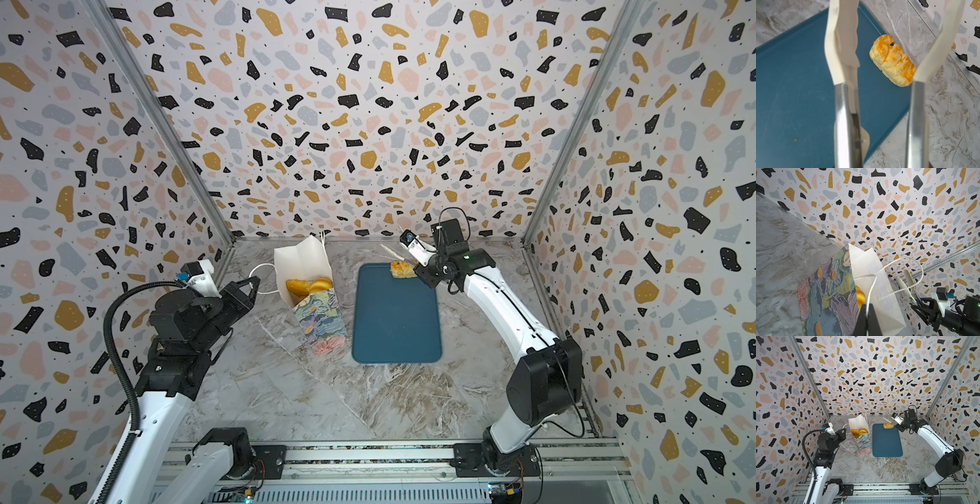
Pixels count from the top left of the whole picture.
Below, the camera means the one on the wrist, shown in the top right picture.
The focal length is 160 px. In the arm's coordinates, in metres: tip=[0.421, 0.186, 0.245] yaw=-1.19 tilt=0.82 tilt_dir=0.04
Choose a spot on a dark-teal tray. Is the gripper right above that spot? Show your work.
Dark-teal tray: pixel (760, 90)
Going straight down, the gripper lands at: (883, 161)
Error right in the picture ≈ -0.147 m
Error up in the picture ≈ 0.069 m
Picture right, in the arm's axes = (cos(yaw), sin(yaw)) = (cos(-1.19), sin(-1.19)) = (0.372, -0.928)
Picture up, in the arm's axes = (-sin(yaw), cos(yaw)) = (0.928, 0.372)
Move = error right × picture right + error up × picture up = -0.147 × (0.372, -0.928) + 0.069 × (0.928, 0.372) = (0.009, 0.162) m
Goal = tip + move = (0.421, 0.186) + (0.009, 0.162) = (0.430, 0.348) m
Distance to move = √(0.009² + 0.162²) = 0.162 m
Lined up (within 0.02 m)? 0.162 ≥ 0.02, so no
